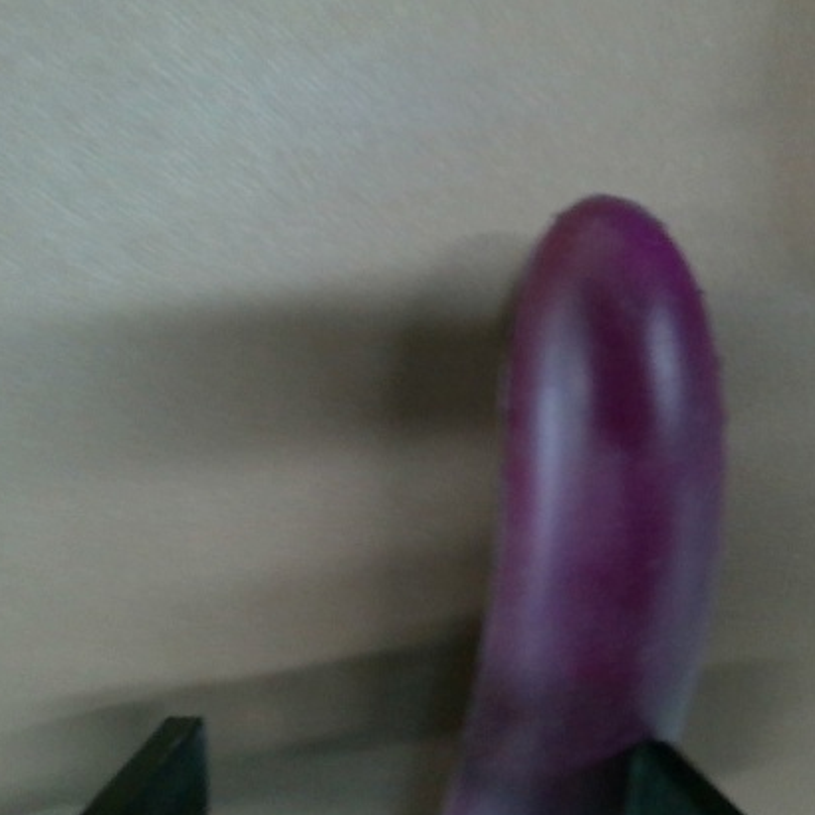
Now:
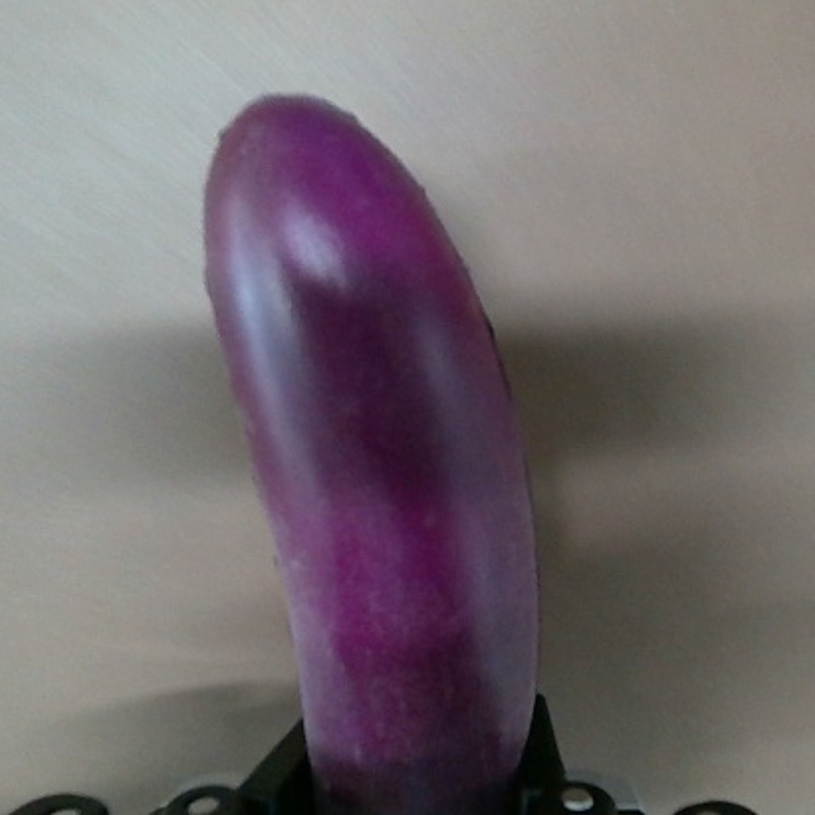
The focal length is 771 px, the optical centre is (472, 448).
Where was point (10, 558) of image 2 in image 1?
[86, 598]
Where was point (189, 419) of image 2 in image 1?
[257, 456]
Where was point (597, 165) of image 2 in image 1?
[644, 197]
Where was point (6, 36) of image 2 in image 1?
[76, 95]
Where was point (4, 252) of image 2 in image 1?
[76, 304]
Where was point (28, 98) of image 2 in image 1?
[97, 153]
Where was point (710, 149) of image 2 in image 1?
[750, 177]
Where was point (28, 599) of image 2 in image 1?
[104, 637]
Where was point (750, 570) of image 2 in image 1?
[791, 574]
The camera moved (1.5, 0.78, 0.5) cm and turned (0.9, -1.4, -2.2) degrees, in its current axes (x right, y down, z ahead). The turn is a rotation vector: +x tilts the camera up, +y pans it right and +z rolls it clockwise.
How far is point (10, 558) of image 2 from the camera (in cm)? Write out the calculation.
In image 1: (86, 598)
Lens distortion: small
Without the rotation = (86, 598) rotated by (-0.9, 1.4, 2.2) degrees = (103, 594)
Shift in x = 103 - 10 = 93 px
Pixels from centre = 103 - 472 = -369 px
Depth = (focal length * move right - pixels from centre * move ahead) / shift = (771 * 1.5 - (-369) * 0.5) / 93 = (1156.5 - (-184.5)) / 93 = 1341 / 93 = 14.4 cm
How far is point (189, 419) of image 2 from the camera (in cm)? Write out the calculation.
In image 1: (257, 456)
Lens distortion: small
Without the rotation = (257, 456) rotated by (-0.9, 1.4, 2.2) degrees = (277, 460)
Shift in x = 277 - 189 = 88 px
Pixels from centre = 277 - 472 = -195 px
Depth = (focal length * move right - pixels from centre * move ahead) / shift = (771 * 1.5 - (-195) * 0.5) / 88 = (1156.5 - (-97.5)) / 88 = 1254 / 88 = 14.2 cm
